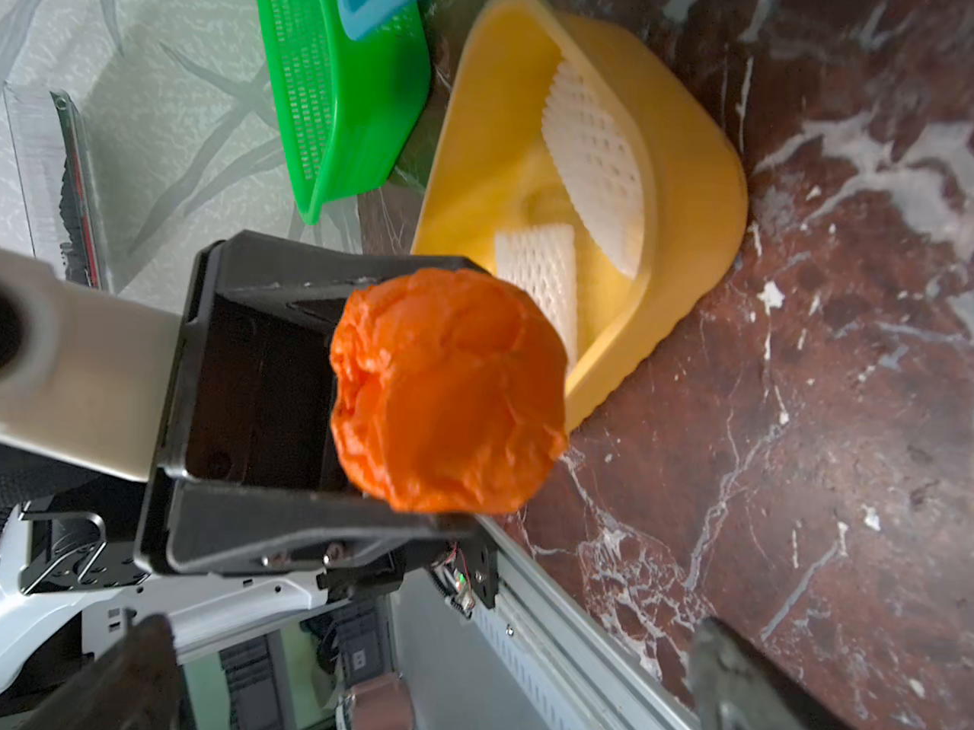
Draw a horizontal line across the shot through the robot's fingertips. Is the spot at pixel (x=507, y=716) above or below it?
In the shot, the spot at pixel (x=507, y=716) is below the robot's fingertips.
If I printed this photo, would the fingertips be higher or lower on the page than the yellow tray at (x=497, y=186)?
In the photo, the fingertips appear lower than the yellow tray at (x=497, y=186).
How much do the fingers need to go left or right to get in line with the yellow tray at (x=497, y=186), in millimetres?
Around 43mm right.
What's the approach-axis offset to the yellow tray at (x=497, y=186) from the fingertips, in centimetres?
28.2cm more.
